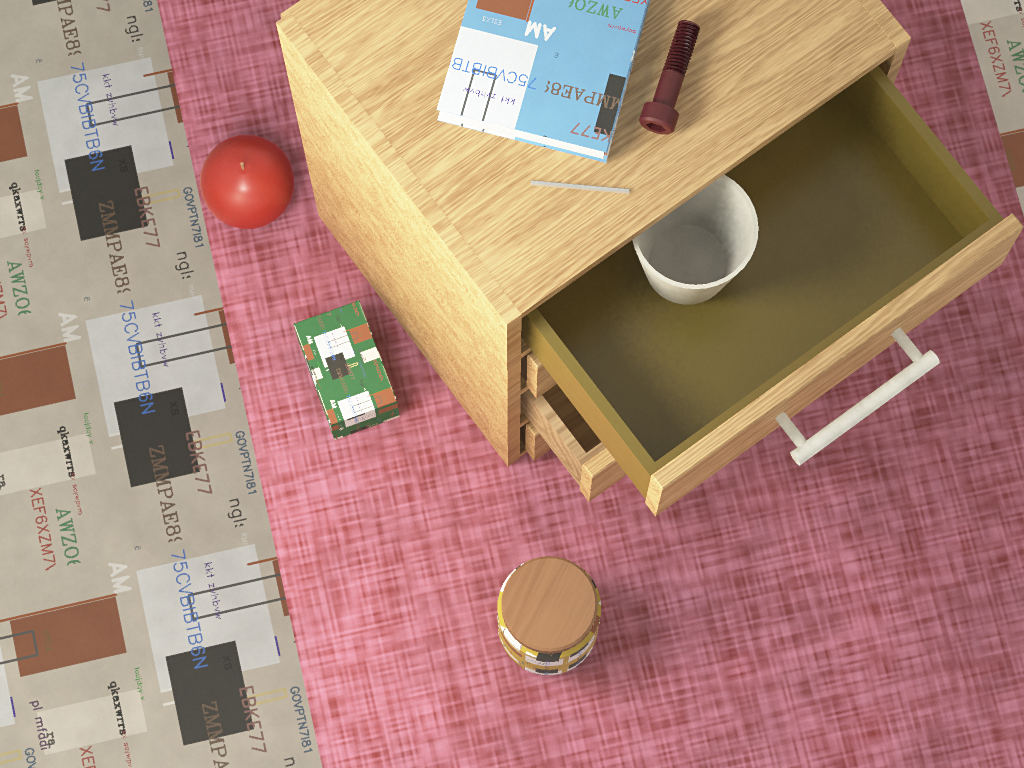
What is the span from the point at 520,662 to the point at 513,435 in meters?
0.180

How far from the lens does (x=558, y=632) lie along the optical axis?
208.4 cm

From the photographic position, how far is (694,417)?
190.4 centimetres

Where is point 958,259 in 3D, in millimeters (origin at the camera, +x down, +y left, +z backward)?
(-83, -299, -1842)

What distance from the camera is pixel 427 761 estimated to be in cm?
216.8

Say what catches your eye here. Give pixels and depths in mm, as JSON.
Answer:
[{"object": "jar", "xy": [548, 615], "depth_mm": 2087}]

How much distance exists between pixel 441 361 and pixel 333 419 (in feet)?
0.319

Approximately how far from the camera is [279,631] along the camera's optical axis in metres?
2.934

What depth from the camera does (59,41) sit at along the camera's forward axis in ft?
10.175

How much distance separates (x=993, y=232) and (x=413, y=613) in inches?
23.80

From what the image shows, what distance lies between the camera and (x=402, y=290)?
2.130 m

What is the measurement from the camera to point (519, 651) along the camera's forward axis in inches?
83.02

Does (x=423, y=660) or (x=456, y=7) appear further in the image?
(x=423, y=660)

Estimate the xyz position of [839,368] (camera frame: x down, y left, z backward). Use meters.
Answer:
(-0.010, -0.221, -1.855)

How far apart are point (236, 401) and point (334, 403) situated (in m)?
0.828

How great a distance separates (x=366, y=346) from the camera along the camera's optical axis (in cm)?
219.6

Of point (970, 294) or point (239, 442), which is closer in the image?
point (970, 294)

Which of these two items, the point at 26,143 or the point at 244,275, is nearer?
the point at 244,275
